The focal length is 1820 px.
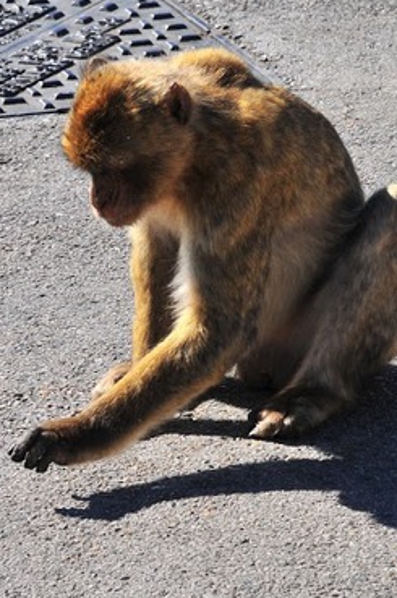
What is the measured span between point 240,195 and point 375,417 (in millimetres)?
682

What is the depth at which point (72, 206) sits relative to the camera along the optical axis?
232 inches

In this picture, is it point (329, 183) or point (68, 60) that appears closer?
point (329, 183)

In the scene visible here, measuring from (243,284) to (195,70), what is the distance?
1.93 feet

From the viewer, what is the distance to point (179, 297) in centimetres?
455

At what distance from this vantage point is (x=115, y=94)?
4322 millimetres

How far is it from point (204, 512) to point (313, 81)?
2.91 metres

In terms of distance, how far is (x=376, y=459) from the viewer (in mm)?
4439

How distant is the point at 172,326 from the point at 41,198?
1.43 m

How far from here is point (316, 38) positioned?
7.16m

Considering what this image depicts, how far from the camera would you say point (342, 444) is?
452 cm

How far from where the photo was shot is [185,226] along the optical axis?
14.7ft

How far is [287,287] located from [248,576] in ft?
3.33

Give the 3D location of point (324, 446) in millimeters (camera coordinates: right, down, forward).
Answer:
(312, 364, 4512)

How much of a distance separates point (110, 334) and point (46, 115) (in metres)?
1.64

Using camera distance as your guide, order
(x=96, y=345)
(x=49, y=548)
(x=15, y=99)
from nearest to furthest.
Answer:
(x=49, y=548), (x=96, y=345), (x=15, y=99)

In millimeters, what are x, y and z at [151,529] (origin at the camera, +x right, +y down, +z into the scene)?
(-107, 521, 4133)

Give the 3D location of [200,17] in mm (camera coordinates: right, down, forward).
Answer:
(7, -1139, 7339)

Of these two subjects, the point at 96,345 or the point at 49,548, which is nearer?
the point at 49,548

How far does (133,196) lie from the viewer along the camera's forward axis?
4339 mm

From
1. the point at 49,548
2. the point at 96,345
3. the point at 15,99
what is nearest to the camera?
the point at 49,548

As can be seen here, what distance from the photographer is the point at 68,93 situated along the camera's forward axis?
671 cm

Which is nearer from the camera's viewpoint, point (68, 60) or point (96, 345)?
point (96, 345)
